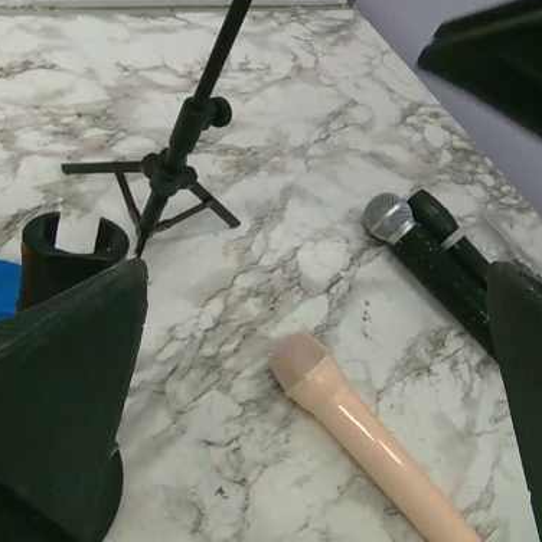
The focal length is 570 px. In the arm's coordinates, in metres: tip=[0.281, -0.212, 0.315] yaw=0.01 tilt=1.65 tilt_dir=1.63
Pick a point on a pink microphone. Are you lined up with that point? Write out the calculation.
Pink microphone: at (303, 365)
Going straight down, the gripper lands: below the picture
Error right in the picture ≈ 0.105 m
Error up in the picture ≈ 0.125 m
Picture right, in the arm's axes = (cos(yaw), sin(yaw)) = (cos(0.01), sin(0.01)) = (1.000, 0.010)
Picture up, in the arm's axes = (-sin(yaw), cos(yaw)) = (-0.010, 1.000)
Move = error right · picture right + error up · picture up = 0.105 · (1.000, 0.010) + 0.125 · (-0.010, 1.000) = (0.104, 0.126) m
Target = tip + move = (0.281, -0.212) + (0.104, 0.126) = (0.385, -0.086) m
Length of the move = √(0.104² + 0.126²) = 0.163 m
Lined up (within 0.02 m)? 0.163 ≥ 0.02, so no
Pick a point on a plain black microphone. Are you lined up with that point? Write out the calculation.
Plain black microphone: at (389, 224)
Going straight down, the gripper lands: below the picture
Error right in the picture ≈ 0.193 m
Error up in the picture ≈ 0.309 m
Picture right, in the arm's axes = (cos(yaw), sin(yaw)) = (cos(0.01), sin(0.01)) = (1.000, 0.010)
Picture up, in the arm's axes = (-sin(yaw), cos(yaw)) = (-0.010, 1.000)
Move = error right · picture right + error up · picture up = 0.193 · (1.000, 0.010) + 0.309 · (-0.010, 1.000) = (0.190, 0.311) m
Target = tip + move = (0.281, -0.212) + (0.190, 0.311) = (0.471, 0.099) m
Length of the move = √(0.190² + 0.311²) = 0.364 m
Lined up (within 0.02 m)? 0.364 ≥ 0.02, so no
